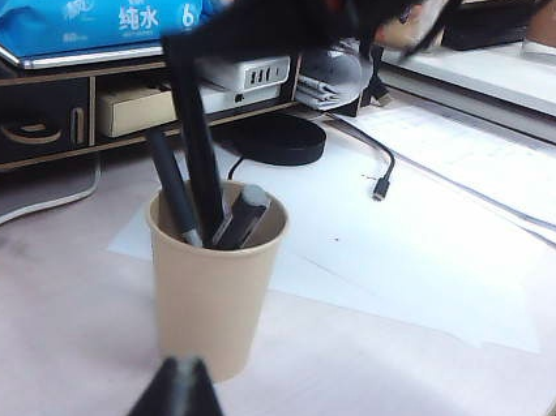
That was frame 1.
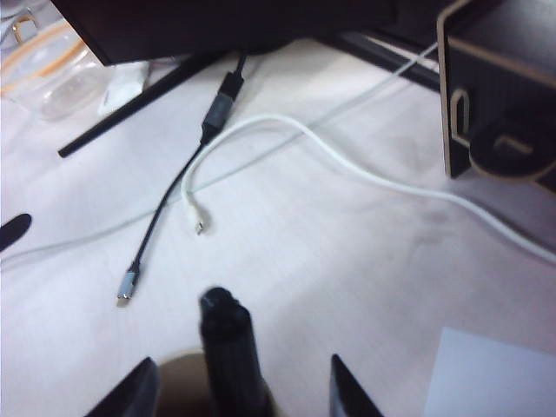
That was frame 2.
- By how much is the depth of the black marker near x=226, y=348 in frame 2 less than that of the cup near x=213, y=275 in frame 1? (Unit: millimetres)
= 182
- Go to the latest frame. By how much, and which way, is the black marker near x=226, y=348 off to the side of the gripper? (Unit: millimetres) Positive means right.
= -7
